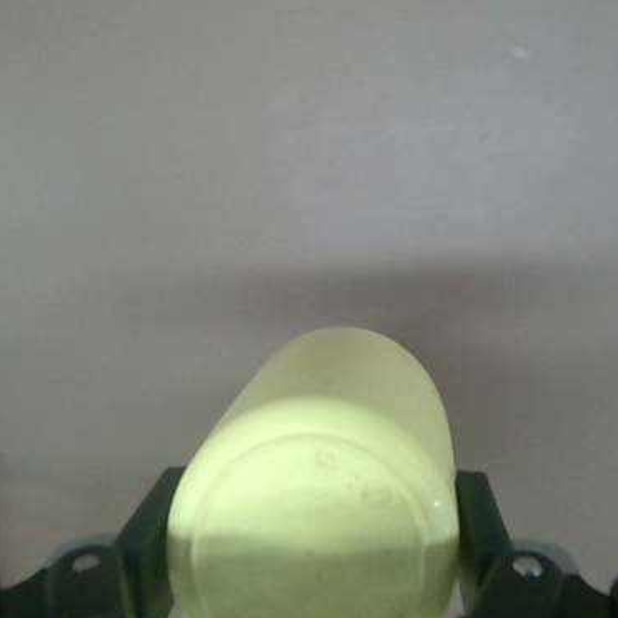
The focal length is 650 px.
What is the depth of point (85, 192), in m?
0.37
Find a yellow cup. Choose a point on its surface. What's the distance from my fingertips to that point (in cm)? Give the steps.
Where the fingertips would meet: at (329, 500), depth ≈ 16.4 cm
Yellow cup: at (313, 512), depth ≈ 11.5 cm
Ahead = object depth − fingertip depth = 11.5 − 16.4 = -4.9 cm
Right of the fingertips ≈ 0.0 cm
Down from the fingertips ≈ -1.6 cm
Total distance = √(ahead² + right² + down²) = √((-4.9)² + 0.0² + (-1.6)²) = 5.2 cm
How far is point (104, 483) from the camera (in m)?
0.39
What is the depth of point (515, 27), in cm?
34.2
